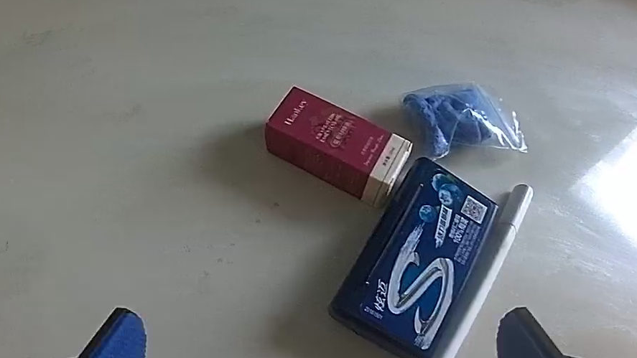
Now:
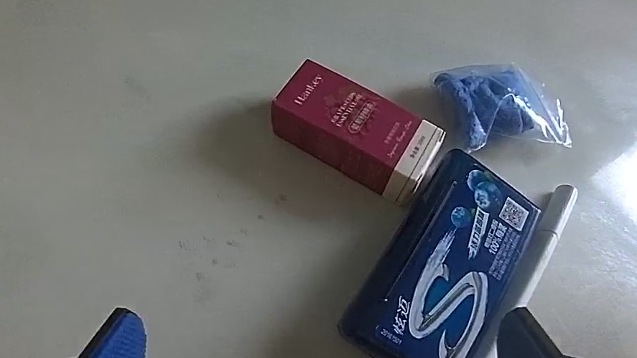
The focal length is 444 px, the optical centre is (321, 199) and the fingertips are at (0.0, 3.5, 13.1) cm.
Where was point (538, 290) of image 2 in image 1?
[501, 274]
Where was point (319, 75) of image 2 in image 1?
[305, 100]
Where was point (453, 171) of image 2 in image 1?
[419, 175]
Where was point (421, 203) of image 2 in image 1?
[393, 203]
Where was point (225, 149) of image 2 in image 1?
[225, 166]
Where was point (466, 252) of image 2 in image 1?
[433, 242]
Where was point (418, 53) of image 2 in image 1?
[390, 75]
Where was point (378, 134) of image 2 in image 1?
[355, 147]
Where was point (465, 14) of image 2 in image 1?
[430, 39]
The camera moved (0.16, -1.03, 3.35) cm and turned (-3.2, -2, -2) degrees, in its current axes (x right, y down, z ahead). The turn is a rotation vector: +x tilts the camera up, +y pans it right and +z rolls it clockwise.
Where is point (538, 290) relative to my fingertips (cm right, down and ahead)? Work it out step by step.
Same point in image 1: (501, 274)
Lens distortion: noticeable, but triangulation still works here
Without the rotation = (501, 274) rotated by (3.2, 2, 2) degrees = (515, 256)
Disparity in y = 256 - 290 = -34 px
Pixels from centre = 256 - 199 = 57 px
Depth = (focal length × move down - pixels from centre × move ahead) / disparity = (444 × (-1.03) - 57 × 3.35) / (-34) = (-457.32 - 190.95) / (-34) = -648.27 / (-34) = 19.1 cm
Right of the camera ≈ 10.4 cm
Down from the camera ≈ 4.3 cm
From the fingertips = (right, down, depth) - fingertips = (10.4, 4.3, 19.1) - (0.0, 3.5, 13.1) = (10.4, 0.8, 6.0) cm
Between the fingers? no
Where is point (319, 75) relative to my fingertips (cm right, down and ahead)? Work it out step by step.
Same point in image 1: (305, 100)
Lens distortion: small
Without the rotation = (305, 100) rotated by (3.2, 2, 2) degrees = (324, 73)
Disparity in x = 324 - 319 = 5 px, too small to triangulate
Depth ≈ 18.5 cm
Right of the camera = (x - centre x) × depth / focal length = (319 - 321) × 18.5 / 444 = -0.1 cm
Down from the camera = (y - centre y) × depth / focal length = (75 - 199) × 18.5 / 444 = -5.2 cm
From the fingertips = (right, down, depth) - fingertips = (-0.1, -5.2, 18.5) - (0.0, 3.5, 13.1) = (-0.1, -8.7, 5.4) cm
Between the fingers? no
